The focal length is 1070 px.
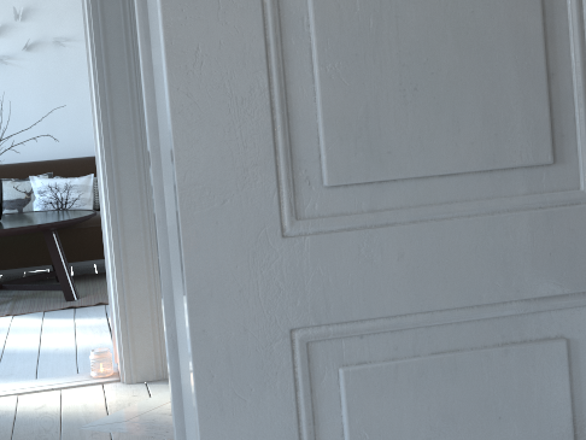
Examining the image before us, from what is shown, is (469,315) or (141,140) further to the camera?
(141,140)

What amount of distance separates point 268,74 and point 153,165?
0.39 m

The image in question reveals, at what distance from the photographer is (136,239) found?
432 cm

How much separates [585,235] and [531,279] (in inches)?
3.7

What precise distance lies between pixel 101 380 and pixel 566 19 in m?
3.38

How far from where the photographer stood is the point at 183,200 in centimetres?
127

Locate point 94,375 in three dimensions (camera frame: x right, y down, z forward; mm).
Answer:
(-817, 639, 4451)

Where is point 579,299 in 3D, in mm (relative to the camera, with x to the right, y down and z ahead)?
(371, 102, 1391)

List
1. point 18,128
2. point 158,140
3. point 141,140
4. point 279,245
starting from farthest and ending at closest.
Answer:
point 18,128 > point 141,140 > point 158,140 > point 279,245

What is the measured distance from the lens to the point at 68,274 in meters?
6.58

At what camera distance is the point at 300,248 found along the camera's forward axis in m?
1.31

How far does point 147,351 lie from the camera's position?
172 inches

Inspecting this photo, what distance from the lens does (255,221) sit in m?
1.29

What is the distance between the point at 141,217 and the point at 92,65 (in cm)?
64

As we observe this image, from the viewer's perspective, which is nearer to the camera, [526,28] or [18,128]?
[526,28]

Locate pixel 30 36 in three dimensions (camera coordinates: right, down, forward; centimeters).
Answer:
(-199, -139, 804)

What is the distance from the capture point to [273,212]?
51.0 inches

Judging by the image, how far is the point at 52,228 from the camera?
6.46m

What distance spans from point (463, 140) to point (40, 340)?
4.44 m

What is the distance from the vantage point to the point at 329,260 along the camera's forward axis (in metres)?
1.31

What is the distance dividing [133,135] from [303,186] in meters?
3.06

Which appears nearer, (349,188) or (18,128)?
(349,188)

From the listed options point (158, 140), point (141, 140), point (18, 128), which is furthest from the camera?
point (18, 128)
